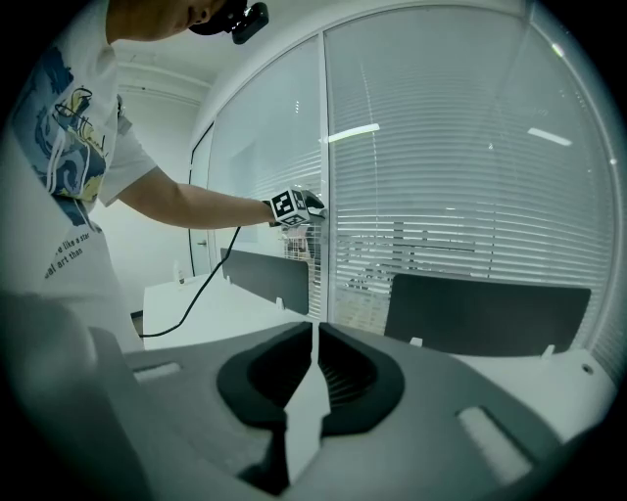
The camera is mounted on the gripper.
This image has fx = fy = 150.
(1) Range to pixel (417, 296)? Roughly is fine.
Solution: 35 centimetres
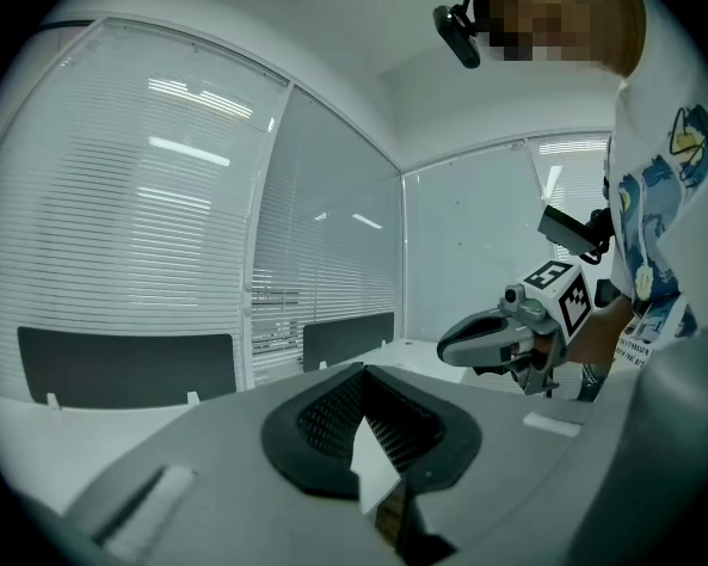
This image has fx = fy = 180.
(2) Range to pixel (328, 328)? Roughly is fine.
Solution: 86 centimetres
